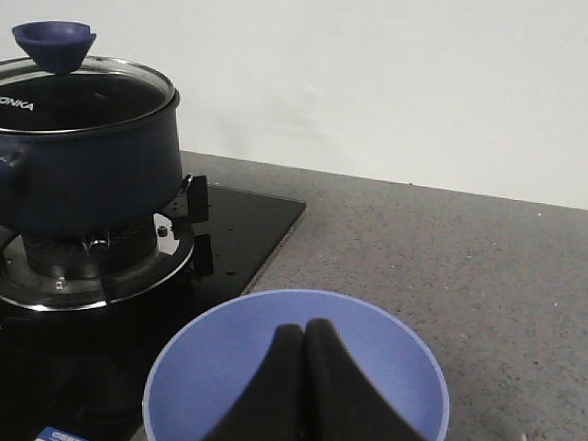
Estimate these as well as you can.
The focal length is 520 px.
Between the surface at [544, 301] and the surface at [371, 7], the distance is 14.1 in.
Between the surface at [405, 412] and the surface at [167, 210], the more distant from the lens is the surface at [167, 210].
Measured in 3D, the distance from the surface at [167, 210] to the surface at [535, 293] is 13.5 in.
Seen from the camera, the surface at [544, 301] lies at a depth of 17.2 in.
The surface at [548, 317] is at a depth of 16.5 in.
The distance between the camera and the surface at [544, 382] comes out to 14.1 in.
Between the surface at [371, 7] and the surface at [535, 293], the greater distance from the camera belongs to the surface at [371, 7].
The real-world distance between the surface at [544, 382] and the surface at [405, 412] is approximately 5.1 in.
